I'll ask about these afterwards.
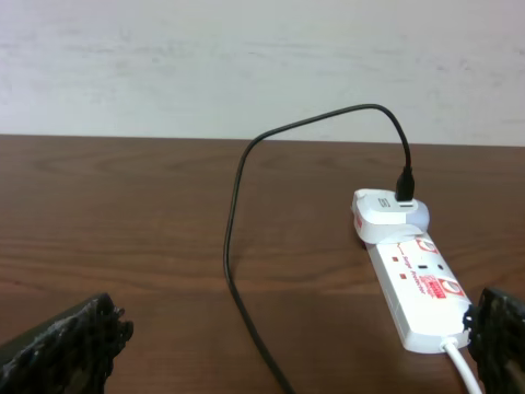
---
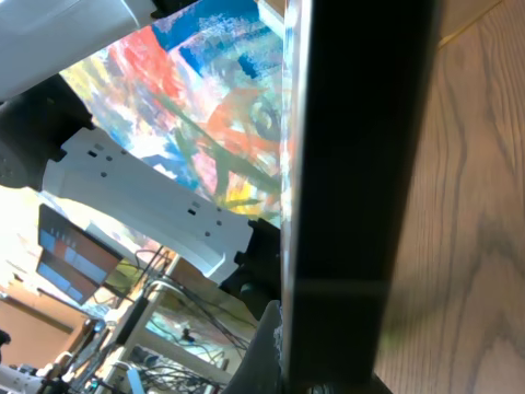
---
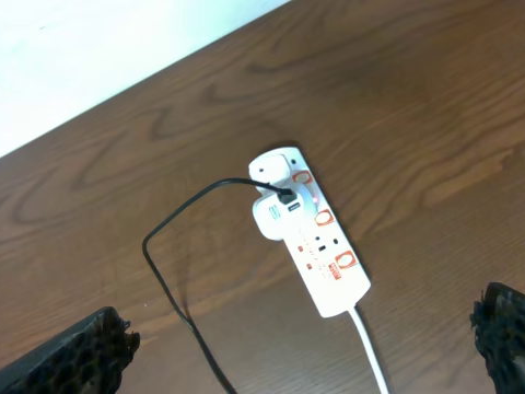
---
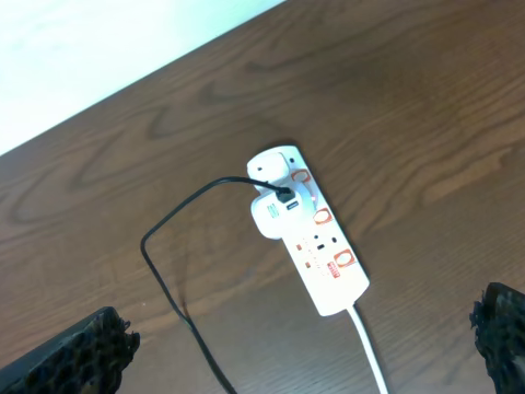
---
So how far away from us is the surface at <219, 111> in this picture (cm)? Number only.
49.7
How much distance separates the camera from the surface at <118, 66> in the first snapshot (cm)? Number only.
55.8
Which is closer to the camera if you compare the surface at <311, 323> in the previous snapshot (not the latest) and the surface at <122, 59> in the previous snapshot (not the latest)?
surface at <311, 323> in the previous snapshot (not the latest)
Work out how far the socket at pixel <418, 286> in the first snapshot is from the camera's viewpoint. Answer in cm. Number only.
29.2
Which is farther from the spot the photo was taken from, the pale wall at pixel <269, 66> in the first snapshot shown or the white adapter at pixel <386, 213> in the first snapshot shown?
pale wall
